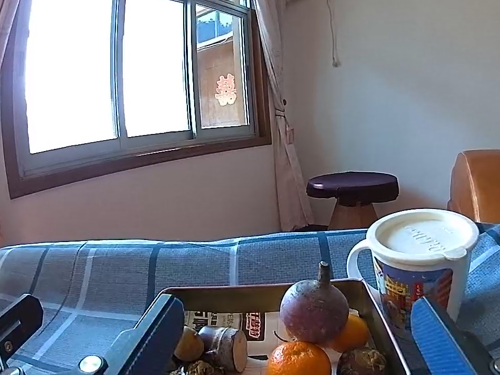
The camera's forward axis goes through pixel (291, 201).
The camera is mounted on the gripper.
Estimate the camera-relative 3D coordinates of the lidded mug. Units: meters. Axes: x right, y down, z forward.
=> (0.091, 0.038, 0.219)
